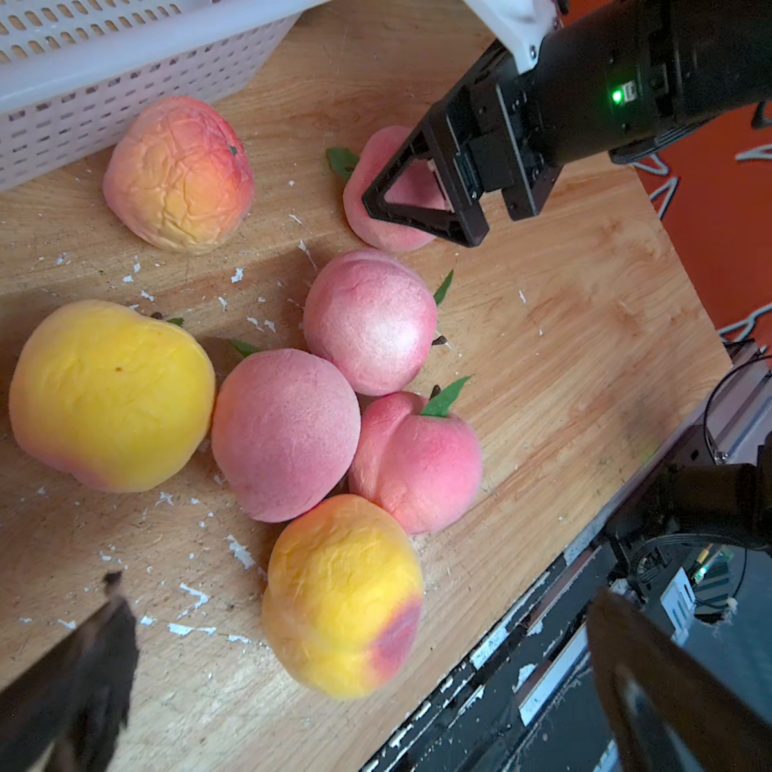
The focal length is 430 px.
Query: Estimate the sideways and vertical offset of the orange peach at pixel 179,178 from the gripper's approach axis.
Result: It's 78 mm left and 73 mm up.
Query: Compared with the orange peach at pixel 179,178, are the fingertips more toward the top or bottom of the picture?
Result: The fingertips are nearer the bottom of the picture than the orange peach at pixel 179,178.
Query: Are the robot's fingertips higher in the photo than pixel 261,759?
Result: Yes.
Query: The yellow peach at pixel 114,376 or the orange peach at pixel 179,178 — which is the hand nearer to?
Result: Go with the yellow peach.
